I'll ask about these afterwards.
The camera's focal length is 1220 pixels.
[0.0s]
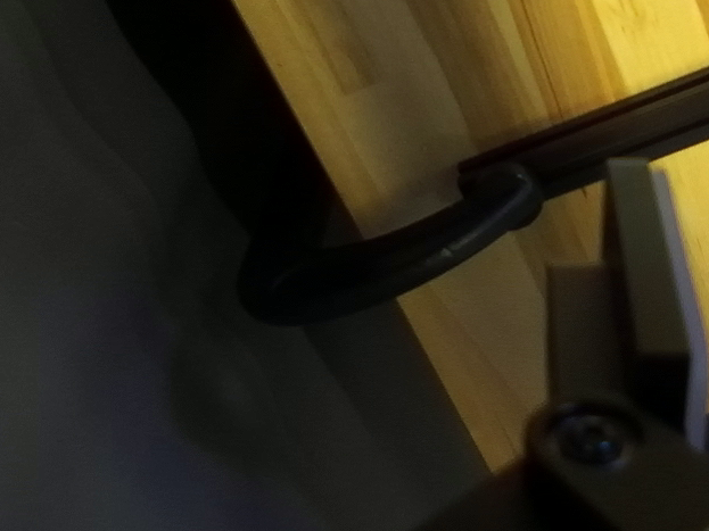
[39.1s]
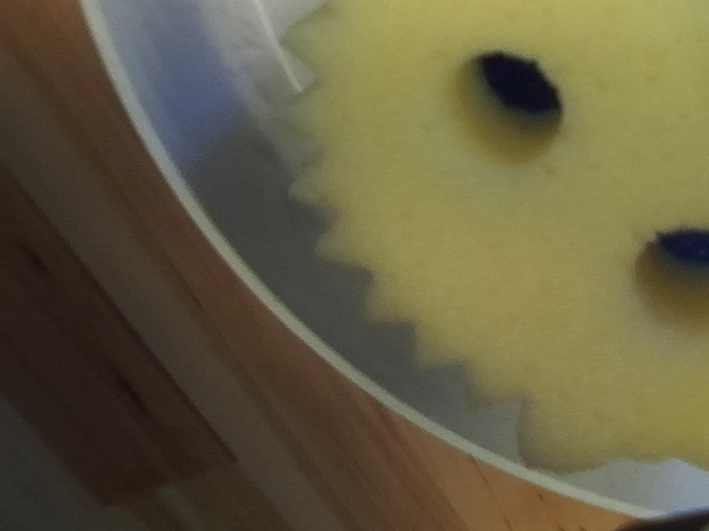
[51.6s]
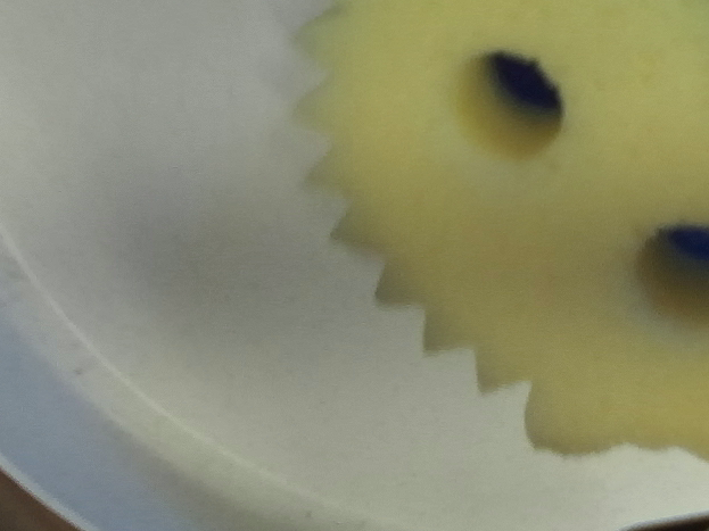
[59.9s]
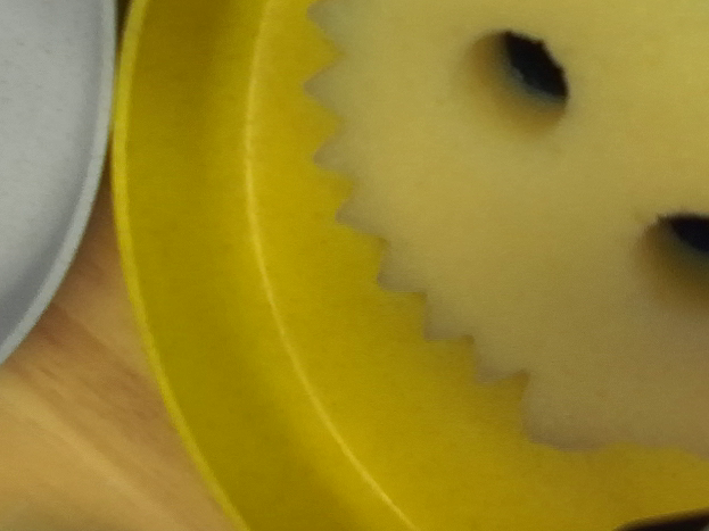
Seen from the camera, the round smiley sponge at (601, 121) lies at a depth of 16 cm.
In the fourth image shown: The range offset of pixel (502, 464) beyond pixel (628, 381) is 7 cm.
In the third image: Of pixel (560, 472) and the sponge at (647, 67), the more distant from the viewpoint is pixel (560, 472).
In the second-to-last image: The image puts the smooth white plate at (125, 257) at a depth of 24 cm.
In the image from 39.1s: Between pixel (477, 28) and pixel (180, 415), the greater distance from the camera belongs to pixel (180, 415).
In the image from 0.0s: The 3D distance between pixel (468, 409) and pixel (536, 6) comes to 18 cm.
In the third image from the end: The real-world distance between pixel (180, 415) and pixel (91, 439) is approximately 2 cm.
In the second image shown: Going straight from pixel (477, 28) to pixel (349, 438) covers 12 cm.
